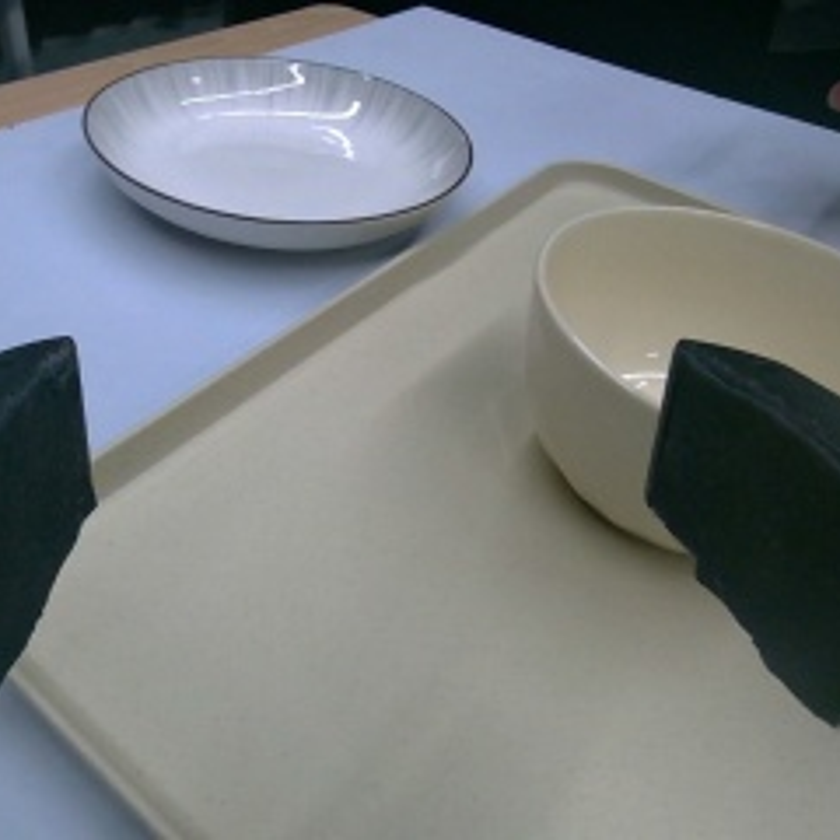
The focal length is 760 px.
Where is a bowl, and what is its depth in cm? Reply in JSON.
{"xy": [278, 152], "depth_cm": 39.7}
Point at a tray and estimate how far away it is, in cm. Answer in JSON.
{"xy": [362, 649], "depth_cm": 19.2}
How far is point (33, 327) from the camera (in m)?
0.280
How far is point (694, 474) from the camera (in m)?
0.096
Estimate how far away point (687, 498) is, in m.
0.098
